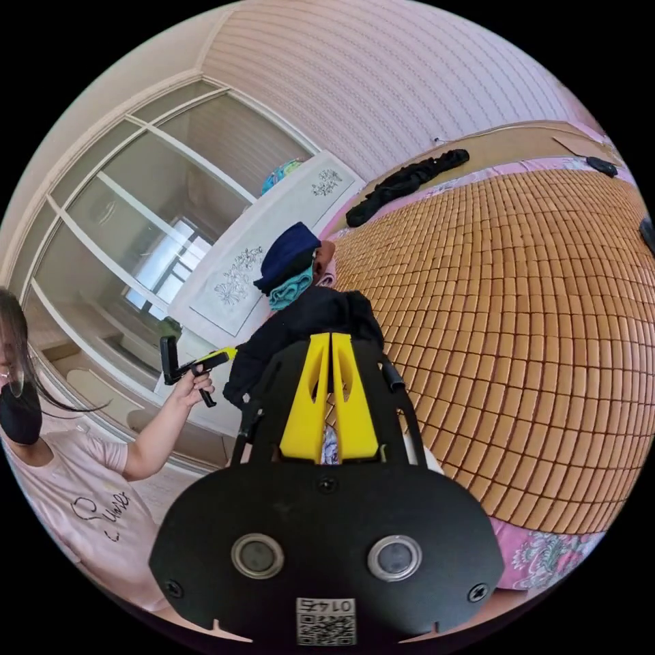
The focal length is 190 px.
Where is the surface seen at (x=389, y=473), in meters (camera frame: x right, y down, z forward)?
(0.018, 0.041, 0.045)

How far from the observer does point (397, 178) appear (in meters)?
0.651

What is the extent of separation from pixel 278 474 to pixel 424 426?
0.690ft

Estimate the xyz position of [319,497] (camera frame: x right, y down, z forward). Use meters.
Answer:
(-0.003, 0.044, 0.041)

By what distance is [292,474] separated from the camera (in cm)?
4.6

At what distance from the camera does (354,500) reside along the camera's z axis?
40 millimetres

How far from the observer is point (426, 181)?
1.749 feet

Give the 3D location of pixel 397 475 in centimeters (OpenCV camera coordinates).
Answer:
(2.0, 4.1, 4.5)

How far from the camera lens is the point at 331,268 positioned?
61.8 cm

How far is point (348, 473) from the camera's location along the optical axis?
0.152 feet

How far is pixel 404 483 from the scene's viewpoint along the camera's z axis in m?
0.042

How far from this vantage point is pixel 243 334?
3.338 ft

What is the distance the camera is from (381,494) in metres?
0.041
